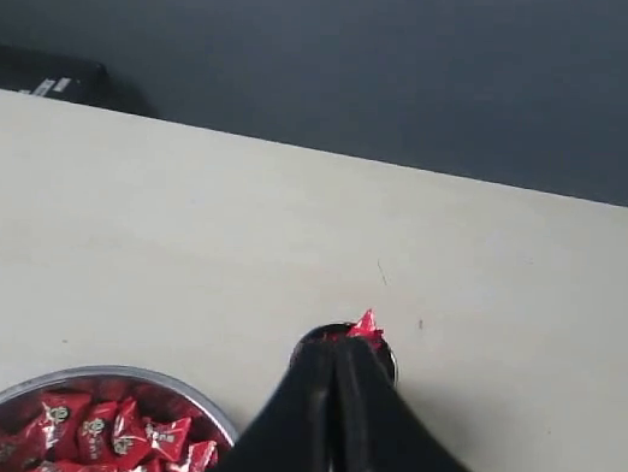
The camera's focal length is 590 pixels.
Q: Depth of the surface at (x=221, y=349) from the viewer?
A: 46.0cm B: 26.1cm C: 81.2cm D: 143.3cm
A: A
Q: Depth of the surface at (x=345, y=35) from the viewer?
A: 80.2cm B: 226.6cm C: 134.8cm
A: A
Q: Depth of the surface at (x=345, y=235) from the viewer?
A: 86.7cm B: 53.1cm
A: B
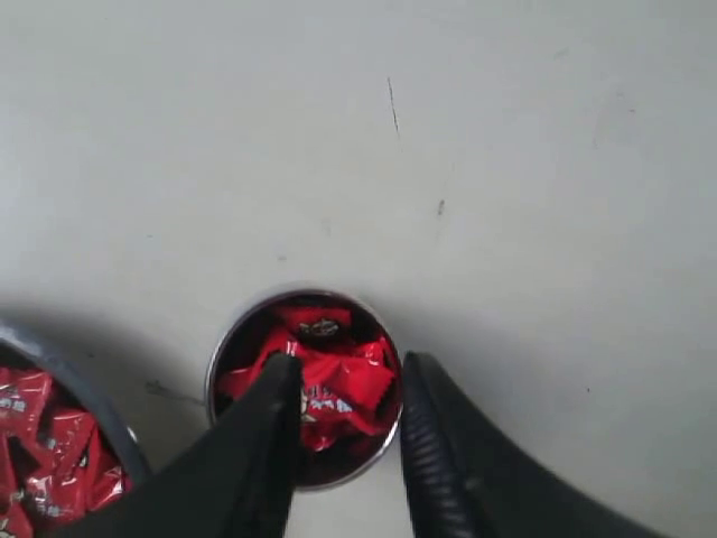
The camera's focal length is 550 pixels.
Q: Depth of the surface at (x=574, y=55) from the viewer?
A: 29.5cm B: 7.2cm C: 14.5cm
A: A
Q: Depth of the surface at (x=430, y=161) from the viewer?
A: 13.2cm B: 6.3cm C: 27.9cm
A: C
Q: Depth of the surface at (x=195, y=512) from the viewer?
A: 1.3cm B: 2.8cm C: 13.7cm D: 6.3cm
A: D
